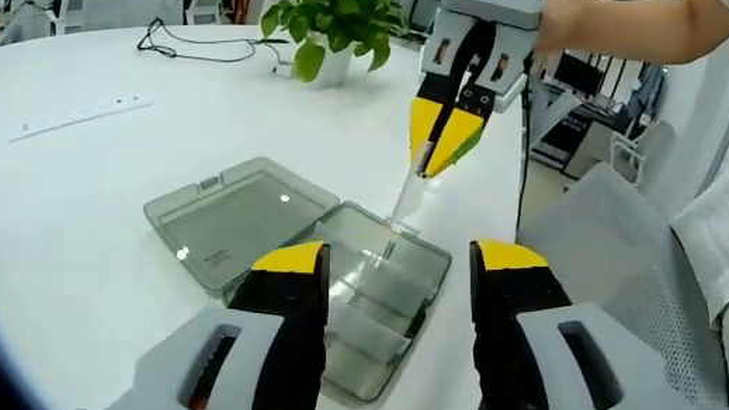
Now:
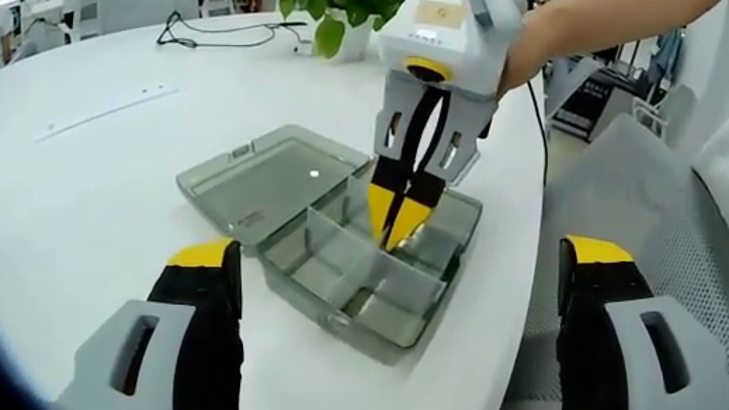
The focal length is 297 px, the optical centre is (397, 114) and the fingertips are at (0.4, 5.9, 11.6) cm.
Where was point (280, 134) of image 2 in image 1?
[250, 166]
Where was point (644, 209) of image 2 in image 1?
[617, 265]
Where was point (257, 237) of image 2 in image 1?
[223, 279]
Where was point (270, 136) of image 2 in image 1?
[240, 168]
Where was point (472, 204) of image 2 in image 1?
[442, 255]
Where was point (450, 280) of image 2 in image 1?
[414, 335]
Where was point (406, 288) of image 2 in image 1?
[371, 336]
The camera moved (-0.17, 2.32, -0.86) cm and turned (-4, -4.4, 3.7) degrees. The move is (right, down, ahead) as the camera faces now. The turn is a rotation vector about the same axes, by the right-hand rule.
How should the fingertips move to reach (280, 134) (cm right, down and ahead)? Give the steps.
In image 1: (250, 166)
Lens distortion: too large to triangulate
Depth ≈ 31.8 cm
Right of the camera ≈ -13.3 cm
Down from the camera ≈ 2.3 cm
Offset = (right, down, depth) - fingertips = (-13.3, 2.3, 31.8) - (0.4, 5.9, 11.6) = (-13.7, -3.6, 20.2) cm
Between the fingers? no
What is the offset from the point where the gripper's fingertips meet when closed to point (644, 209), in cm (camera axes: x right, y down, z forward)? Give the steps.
In image 1: (617, 265)
Lens distortion: too large to triangulate
Depth ≈ 20.1 cm
Right of the camera ≈ 23.9 cm
Down from the camera ≈ 9.3 cm
Offset = (right, down, depth) - fingertips = (23.9, 9.3, 20.1) - (0.4, 5.9, 11.6) = (23.5, 3.4, 8.5) cm
Between the fingers? no
